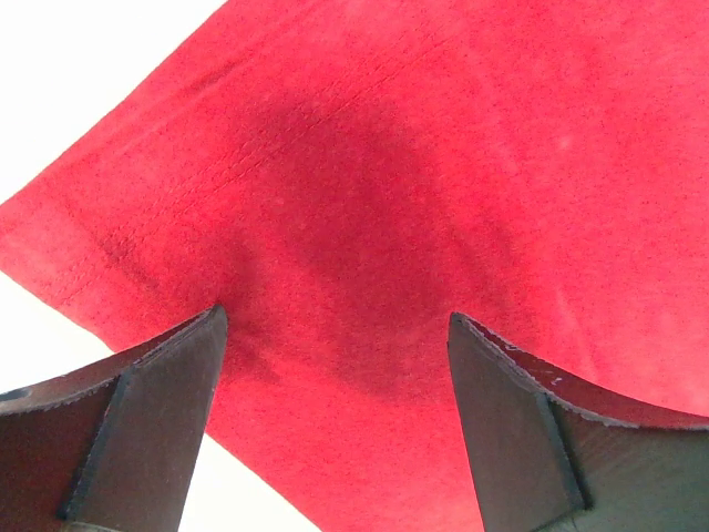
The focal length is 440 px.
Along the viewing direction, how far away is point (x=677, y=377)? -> 18.6 cm.
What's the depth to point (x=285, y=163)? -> 13.4 cm.
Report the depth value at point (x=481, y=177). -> 14.1 cm.
